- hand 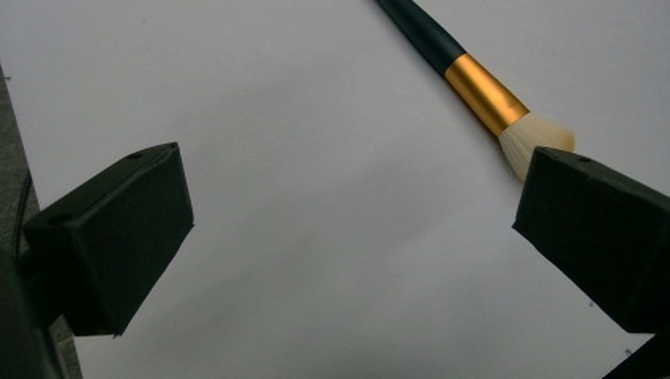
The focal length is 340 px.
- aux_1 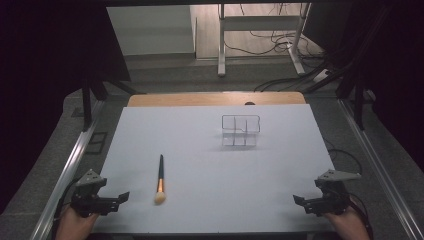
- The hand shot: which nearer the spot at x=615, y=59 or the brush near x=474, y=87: the brush near x=474, y=87
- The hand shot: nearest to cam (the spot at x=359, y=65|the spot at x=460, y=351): the spot at x=460, y=351
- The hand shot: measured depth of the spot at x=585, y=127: 19.5 centimetres
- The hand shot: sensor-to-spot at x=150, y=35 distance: 18.6 centimetres
